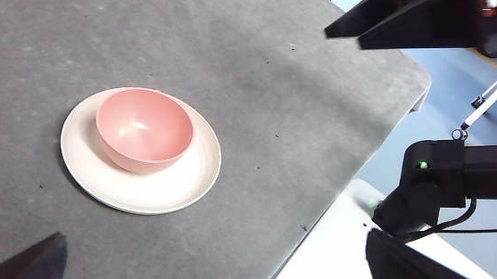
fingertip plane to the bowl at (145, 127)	41.6 centimetres.
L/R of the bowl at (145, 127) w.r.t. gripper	Left.
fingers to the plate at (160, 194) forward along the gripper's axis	34.1 centimetres.
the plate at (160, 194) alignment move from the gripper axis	7.3 centimetres left, then 16.1 centimetres down.
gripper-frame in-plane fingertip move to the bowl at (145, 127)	9.9 centimetres left, then 9.9 centimetres down.
